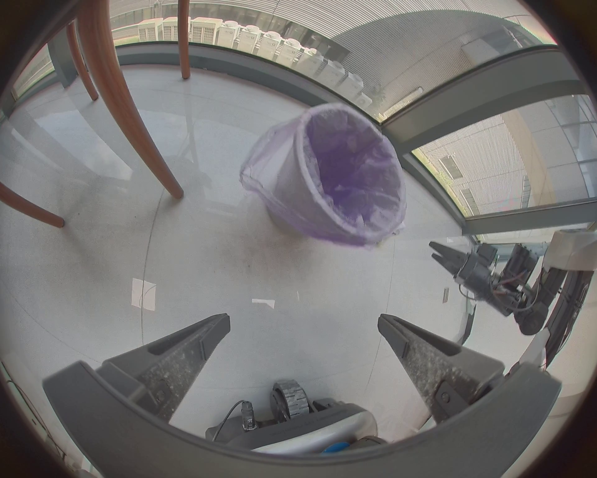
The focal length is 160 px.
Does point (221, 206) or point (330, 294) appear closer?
point (221, 206)

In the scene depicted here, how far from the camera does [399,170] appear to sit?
0.26 metres

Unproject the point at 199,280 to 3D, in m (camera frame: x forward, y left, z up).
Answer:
(0.319, 0.219, -0.091)

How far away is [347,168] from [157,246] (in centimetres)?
44.4

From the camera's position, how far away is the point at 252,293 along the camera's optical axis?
0.37m

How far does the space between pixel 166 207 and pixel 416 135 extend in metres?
0.76

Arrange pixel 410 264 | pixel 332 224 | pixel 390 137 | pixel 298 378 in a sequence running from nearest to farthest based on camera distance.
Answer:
pixel 332 224 < pixel 298 378 < pixel 390 137 < pixel 410 264

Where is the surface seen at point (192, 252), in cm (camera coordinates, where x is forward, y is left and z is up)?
(31.8, 23.4, -2.8)

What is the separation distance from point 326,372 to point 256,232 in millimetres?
502

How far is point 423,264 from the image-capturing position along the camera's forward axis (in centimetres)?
71.8

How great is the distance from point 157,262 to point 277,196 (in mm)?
308

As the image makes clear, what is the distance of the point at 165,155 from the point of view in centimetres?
29.6

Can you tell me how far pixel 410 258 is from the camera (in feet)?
2.17

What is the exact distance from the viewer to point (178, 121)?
0.998ft

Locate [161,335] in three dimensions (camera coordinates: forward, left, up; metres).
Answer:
(0.266, 0.316, -0.220)

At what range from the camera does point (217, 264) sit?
0.34 metres

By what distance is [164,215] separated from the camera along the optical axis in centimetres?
29.5

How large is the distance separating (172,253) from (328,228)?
33.2 cm

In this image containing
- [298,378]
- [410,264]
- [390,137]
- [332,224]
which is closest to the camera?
[332,224]

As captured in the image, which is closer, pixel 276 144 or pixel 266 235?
pixel 276 144

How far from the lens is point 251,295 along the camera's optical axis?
0.36m

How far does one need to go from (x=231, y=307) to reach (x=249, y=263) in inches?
4.47

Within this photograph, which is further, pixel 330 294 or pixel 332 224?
pixel 330 294
